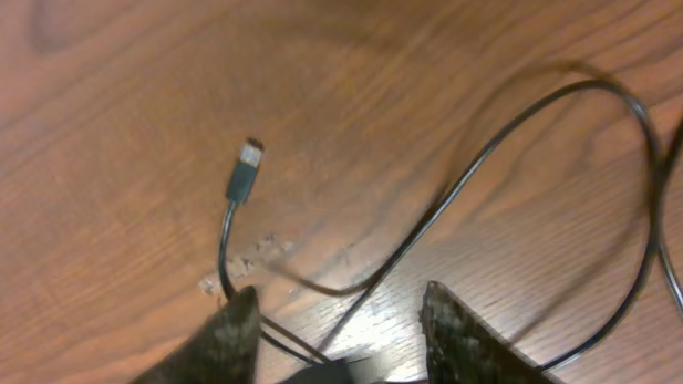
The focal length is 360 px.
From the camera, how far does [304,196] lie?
9.51 inches

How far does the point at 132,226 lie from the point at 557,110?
299 millimetres

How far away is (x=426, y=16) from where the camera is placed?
0.692 feet

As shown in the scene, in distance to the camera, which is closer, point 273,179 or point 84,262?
point 273,179

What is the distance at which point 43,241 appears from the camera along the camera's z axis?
28.6cm

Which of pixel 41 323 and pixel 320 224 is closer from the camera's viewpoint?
pixel 320 224

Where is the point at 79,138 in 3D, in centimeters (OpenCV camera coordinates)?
(-19.8, -4.0, 26.4)

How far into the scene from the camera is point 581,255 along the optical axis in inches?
8.60

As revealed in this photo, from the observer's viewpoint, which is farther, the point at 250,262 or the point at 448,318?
the point at 250,262

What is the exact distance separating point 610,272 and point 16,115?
0.432 metres

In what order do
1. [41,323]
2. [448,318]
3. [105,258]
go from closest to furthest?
[448,318] < [105,258] < [41,323]

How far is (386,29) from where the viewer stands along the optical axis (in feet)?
0.708

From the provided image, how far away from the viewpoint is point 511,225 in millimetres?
223

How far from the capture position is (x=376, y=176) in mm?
231

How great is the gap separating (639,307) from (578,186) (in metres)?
0.083

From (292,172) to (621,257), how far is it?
20.8cm

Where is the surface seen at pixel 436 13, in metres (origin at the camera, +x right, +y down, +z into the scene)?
(0.055, -0.104, 0.210)

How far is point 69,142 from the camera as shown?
26.6 centimetres

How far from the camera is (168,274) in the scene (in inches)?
10.65

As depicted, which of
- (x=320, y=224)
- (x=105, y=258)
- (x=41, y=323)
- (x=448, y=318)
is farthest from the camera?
(x=41, y=323)

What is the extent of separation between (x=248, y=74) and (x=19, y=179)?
213 mm

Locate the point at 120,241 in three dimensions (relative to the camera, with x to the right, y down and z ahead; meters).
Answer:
(-0.172, 0.039, 0.273)

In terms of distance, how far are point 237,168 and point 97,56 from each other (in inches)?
5.14
